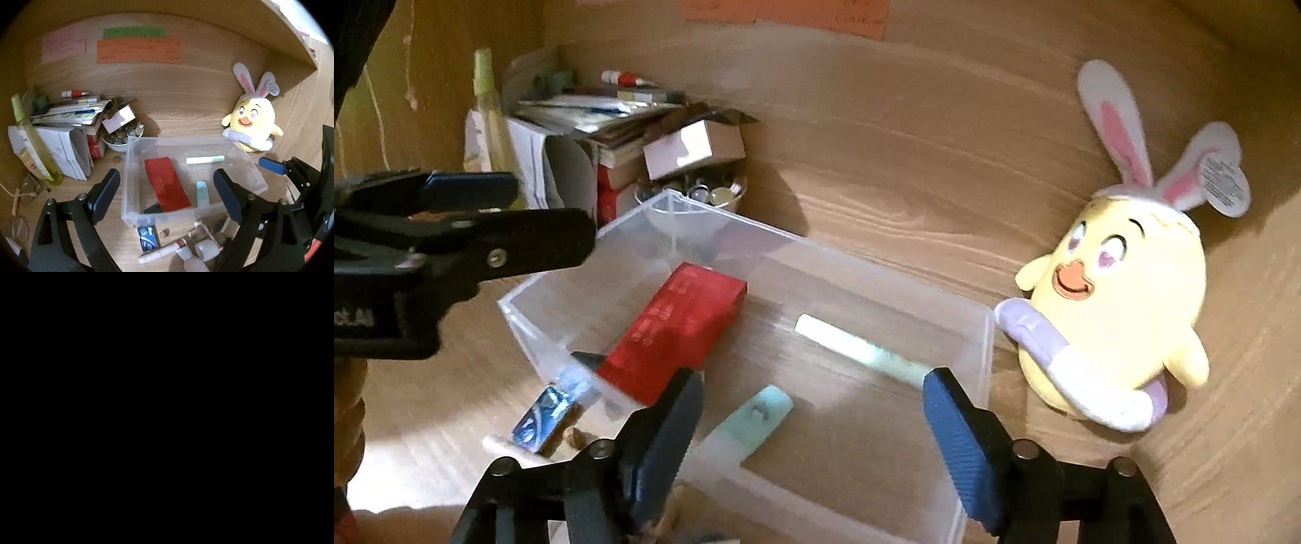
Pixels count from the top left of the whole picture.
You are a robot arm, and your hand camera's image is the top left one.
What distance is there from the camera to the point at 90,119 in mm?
196

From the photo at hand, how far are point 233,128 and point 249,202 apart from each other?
0.347 meters

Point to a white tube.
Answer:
(160, 251)

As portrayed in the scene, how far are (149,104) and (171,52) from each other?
0.154 meters

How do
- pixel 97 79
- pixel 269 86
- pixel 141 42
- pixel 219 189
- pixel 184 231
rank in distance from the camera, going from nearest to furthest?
pixel 219 189 < pixel 184 231 < pixel 141 42 < pixel 97 79 < pixel 269 86

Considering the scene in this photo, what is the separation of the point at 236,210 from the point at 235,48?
0.406m

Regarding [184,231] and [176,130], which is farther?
[176,130]

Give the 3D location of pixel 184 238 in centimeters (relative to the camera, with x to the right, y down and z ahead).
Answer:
(2.9, 17.4, 16.2)

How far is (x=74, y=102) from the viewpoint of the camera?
0.243m

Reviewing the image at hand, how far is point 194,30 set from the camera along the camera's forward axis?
0.778 feet

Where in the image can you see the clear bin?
(130, 171)

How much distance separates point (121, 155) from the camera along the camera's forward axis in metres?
0.301

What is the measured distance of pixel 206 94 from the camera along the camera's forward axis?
36.3cm

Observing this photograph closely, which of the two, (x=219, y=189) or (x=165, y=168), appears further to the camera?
(x=165, y=168)

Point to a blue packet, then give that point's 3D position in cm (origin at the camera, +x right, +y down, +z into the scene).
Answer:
(147, 238), at (-3.1, 17.2, 16.0)

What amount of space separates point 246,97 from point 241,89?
69mm

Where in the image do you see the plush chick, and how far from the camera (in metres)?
(254, 123), 0.298 metres

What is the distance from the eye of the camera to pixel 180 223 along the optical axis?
19.4 centimetres

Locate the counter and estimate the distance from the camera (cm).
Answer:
(188, 129), 42.8 cm

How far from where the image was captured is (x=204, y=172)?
294mm

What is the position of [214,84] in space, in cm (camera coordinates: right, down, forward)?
(14.2, -15.2, 34.6)

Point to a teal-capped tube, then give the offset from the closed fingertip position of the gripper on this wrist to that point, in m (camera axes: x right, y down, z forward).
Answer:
(202, 195), offset (0.071, 0.085, 0.102)

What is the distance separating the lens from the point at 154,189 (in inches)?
8.49
